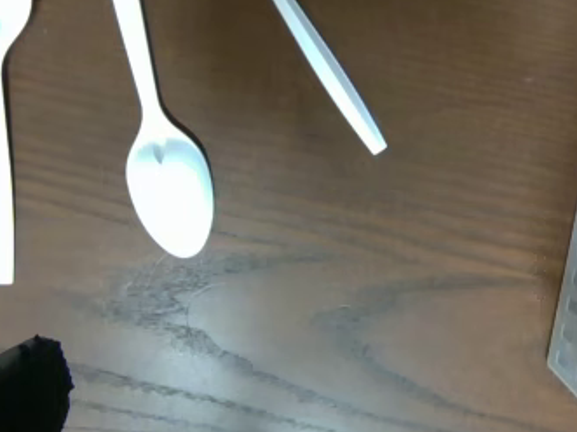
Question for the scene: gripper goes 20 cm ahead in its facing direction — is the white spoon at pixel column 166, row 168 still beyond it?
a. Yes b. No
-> b.
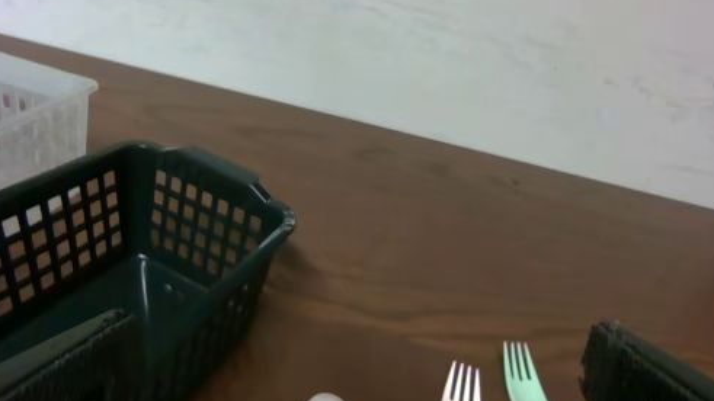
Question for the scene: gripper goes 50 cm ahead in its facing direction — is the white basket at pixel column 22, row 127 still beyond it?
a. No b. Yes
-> a.
